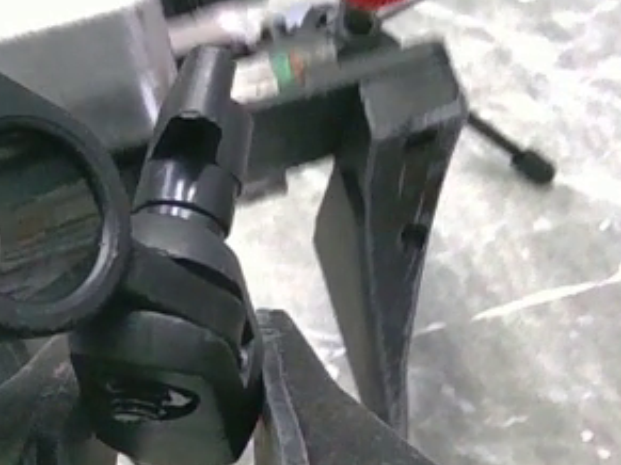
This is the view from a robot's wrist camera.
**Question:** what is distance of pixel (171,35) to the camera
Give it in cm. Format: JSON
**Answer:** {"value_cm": 13.6}

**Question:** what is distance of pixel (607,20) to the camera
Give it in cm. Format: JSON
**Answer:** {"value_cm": 54.9}

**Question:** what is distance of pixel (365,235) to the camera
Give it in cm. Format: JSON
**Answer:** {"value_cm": 21.1}

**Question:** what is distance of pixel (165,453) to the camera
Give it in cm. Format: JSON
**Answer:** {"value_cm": 8.6}

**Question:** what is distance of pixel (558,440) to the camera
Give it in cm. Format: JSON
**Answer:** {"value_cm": 44.6}

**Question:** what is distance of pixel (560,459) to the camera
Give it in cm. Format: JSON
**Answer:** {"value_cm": 44.2}

